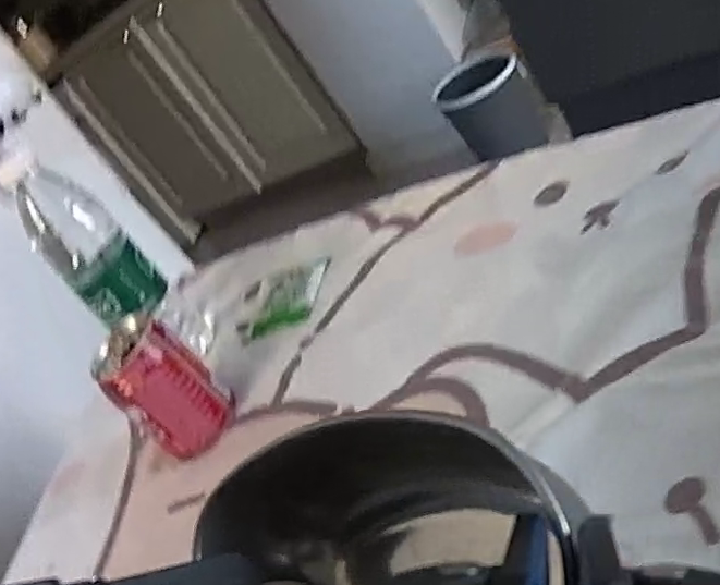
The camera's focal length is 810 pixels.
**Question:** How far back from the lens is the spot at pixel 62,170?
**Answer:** Around 127.4 cm.

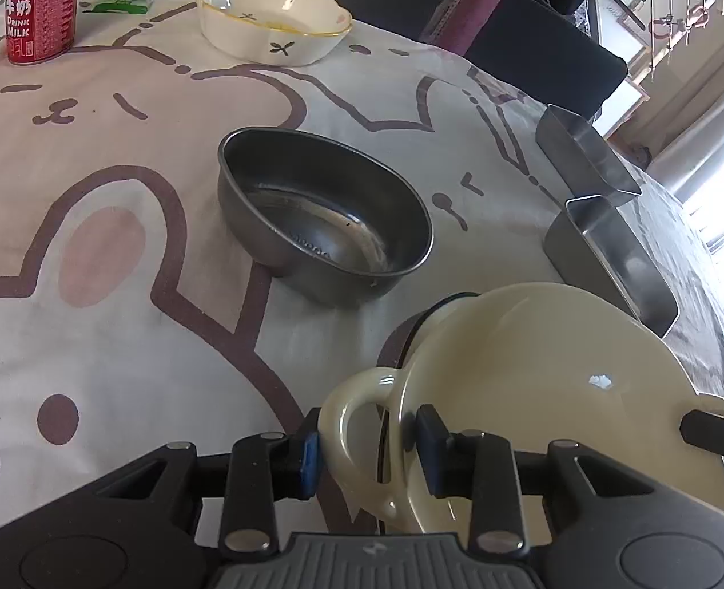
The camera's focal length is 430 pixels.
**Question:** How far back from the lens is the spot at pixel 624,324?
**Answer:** Around 19.8 cm.

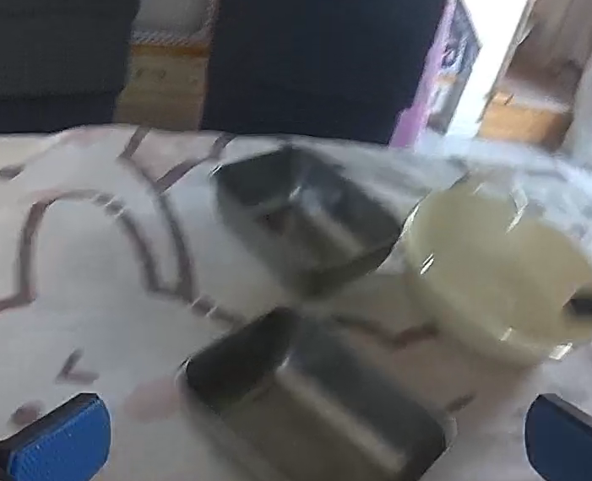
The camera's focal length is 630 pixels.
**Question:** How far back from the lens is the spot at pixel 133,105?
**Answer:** Around 213.4 cm.

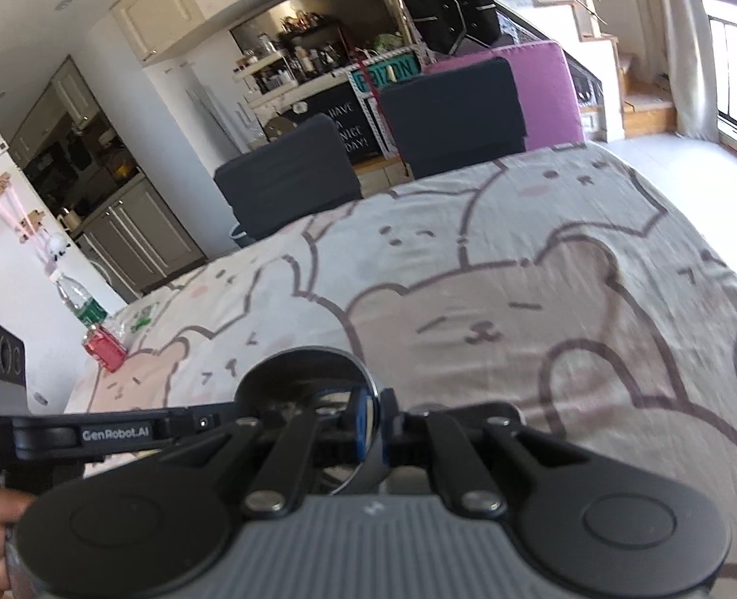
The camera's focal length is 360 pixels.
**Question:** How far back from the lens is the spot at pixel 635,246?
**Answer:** Around 34.0 cm.

